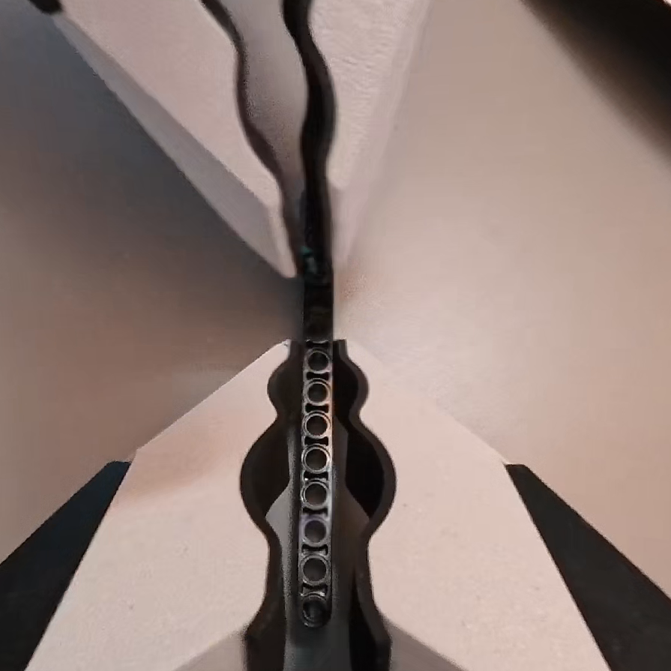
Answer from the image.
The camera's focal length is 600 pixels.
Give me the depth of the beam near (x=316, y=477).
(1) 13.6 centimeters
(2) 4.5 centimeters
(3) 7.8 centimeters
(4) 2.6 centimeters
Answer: 1
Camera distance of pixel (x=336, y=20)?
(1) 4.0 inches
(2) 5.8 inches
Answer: 1
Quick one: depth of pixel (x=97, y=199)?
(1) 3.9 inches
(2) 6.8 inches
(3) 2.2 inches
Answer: 2
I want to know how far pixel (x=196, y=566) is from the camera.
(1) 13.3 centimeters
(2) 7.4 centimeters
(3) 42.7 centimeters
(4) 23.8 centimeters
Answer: 2
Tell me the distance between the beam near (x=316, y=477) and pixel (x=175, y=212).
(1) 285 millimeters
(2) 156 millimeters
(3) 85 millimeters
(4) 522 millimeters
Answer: 3
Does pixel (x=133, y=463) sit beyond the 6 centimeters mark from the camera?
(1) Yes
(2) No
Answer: 1
